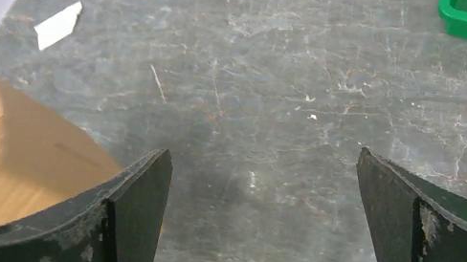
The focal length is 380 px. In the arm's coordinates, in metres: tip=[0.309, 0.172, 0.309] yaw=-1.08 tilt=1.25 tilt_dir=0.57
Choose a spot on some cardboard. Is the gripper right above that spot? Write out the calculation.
Cardboard: pixel (31, 159)
Going straight down, the gripper lands at: (330, 215)
Error right in the image ≈ -0.140 m
Error up in the image ≈ 0.015 m
Image right, in the arm's axes = (cos(yaw), sin(yaw)) = (cos(-1.08), sin(-1.08)) = (0.471, -0.882)
Image up, in the arm's axes = (-sin(yaw), cos(yaw)) = (0.882, 0.471)
Move = error right × image right + error up × image up = -0.140 × (0.471, -0.882) + 0.015 × (0.882, 0.471) = (-0.053, 0.131) m
Goal = tip + move = (0.309, 0.172) + (-0.053, 0.131) = (0.256, 0.303) m
Length of the move = √((-0.053)² + 0.131²) = 0.141 m
Lined up (within 0.02 m)? 0.141 ≥ 0.02, so no
